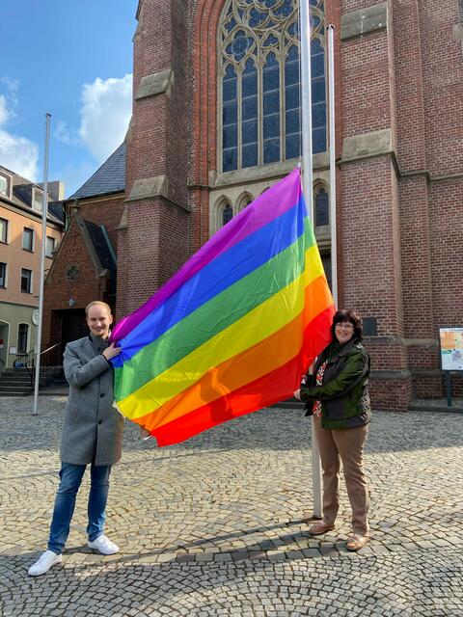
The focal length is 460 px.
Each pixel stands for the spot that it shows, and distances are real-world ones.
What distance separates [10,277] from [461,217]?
26.3m

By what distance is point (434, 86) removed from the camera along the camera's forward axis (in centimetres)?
1206

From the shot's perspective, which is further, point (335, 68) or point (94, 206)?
point (94, 206)

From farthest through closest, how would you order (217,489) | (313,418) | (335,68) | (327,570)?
(335,68)
(217,489)
(313,418)
(327,570)

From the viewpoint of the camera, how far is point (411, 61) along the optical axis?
1195 cm

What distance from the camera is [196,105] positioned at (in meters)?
14.4

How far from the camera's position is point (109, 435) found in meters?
3.21

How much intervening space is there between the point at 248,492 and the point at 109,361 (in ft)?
7.39

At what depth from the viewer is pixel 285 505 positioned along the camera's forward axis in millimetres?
4203

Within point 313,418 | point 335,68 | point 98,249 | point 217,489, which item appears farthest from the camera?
point 98,249

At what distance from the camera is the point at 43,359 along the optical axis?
17.7 meters

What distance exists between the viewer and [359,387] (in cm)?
335

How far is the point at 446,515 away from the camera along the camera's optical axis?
396cm

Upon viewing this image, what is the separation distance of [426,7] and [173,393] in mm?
13733

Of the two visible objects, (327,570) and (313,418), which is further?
(313,418)

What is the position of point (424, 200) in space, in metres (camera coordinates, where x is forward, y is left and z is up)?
(11.60, -4.89, 2.74)

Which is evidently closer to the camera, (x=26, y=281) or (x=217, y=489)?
(x=217, y=489)

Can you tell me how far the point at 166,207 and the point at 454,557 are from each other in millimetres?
11339

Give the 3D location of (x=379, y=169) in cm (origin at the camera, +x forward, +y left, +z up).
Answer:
(1042, -336, 317)

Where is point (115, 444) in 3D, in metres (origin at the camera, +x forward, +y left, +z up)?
(3.22, 0.82, -0.96)

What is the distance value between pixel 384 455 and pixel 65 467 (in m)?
4.27

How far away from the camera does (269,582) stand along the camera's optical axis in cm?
286

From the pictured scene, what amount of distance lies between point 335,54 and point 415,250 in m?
5.94
